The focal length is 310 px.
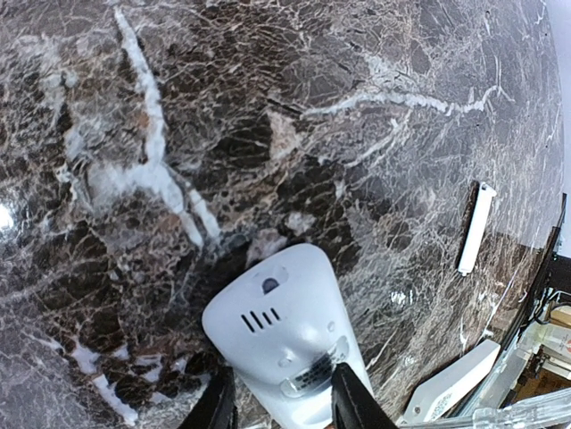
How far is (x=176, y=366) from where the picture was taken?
88mm

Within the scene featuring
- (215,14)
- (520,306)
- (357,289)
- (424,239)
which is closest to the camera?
(215,14)

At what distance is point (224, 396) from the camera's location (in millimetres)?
73

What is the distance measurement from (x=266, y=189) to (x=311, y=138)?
23 mm

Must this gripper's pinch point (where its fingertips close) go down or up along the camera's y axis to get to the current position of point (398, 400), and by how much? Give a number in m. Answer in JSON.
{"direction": "down", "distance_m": 0.075}

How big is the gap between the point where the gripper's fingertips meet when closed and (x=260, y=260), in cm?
4.1

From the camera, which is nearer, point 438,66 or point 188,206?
point 188,206

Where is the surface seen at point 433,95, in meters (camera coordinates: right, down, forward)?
(0.076, -0.059, 0.129)

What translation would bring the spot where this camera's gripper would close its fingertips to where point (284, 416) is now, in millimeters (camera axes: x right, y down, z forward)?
(0, 19, 3)

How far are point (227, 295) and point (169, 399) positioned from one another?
4.7 centimetres

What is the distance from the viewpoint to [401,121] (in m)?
0.119

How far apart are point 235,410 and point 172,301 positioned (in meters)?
0.047

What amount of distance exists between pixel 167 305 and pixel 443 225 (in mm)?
144

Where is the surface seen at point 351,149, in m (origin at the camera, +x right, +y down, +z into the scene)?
(0.027, -0.024, 0.107)

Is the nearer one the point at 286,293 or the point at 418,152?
the point at 286,293

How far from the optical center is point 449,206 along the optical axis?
0.502 feet

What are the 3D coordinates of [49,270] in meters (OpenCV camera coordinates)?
(-0.060, 0.014, 0.064)

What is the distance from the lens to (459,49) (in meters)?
0.137

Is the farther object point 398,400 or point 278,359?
point 398,400

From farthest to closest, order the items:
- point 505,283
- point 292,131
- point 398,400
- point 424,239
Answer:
point 505,283
point 398,400
point 424,239
point 292,131

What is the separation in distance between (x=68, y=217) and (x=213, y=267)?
0.144 feet

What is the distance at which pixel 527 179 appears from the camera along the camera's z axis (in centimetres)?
24.3

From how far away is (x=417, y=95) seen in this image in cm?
12.2

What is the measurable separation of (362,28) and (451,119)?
0.075 m

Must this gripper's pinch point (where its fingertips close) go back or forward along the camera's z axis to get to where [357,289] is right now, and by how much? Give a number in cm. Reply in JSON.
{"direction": "forward", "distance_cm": 3.1}

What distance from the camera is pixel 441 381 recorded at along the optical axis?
185 mm

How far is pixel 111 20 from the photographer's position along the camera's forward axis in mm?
60
